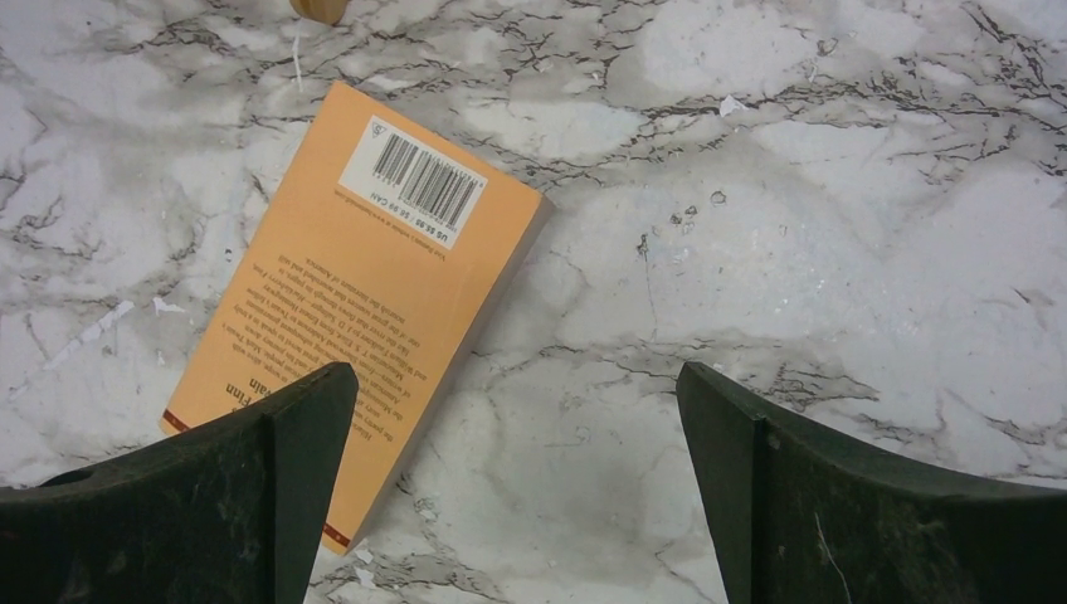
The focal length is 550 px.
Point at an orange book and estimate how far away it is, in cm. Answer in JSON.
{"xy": [398, 232], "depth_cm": 22.2}
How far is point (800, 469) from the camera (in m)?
0.082
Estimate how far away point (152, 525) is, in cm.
7.0
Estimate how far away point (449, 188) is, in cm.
21.7
